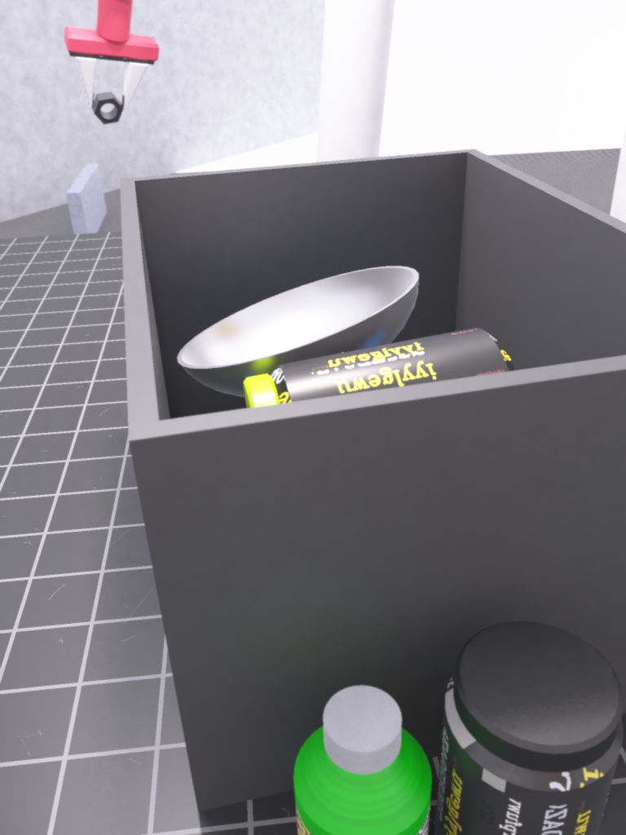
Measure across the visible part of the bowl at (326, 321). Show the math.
True span ≈ 14.9 cm
Opposite edges: (187, 372), (417, 288)
Span in pixels = sqrt((417 - 187)^2 + (372 - 288)^2) = 245 px
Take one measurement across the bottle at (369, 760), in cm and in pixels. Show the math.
True span ≈ 5.3 cm
Opposite edges: (296, 760), (427, 760)
Span in pixels = 427 - 296 = 131 px
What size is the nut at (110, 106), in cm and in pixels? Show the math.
True span ≈ 4.2 cm
Opposite edges: (93, 110), (121, 105)
Span in pixels = sqrt((121 - 93)^2 + (110 - 105)^2) = 28 px
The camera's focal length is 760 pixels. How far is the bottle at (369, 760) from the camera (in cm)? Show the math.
Distance = focal length * true span / span in pixels = 760 * 5.3 / 131 = 30.7 cm
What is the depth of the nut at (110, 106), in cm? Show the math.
Distance = focal length * true span / span in pixels = 760 * 4.2 / 28 = 114.0 cm
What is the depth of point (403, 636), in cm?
35.0
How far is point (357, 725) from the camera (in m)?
0.288
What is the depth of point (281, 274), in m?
0.662
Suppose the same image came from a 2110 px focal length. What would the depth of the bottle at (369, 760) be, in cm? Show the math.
Distance = focal length * true span / span in pixels = 2110 * 5.3 / 131 = 85.4 cm
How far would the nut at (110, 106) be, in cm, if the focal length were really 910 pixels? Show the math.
Distance = focal length * true span / span in pixels = 910 * 4.2 / 28 = 136.5 cm
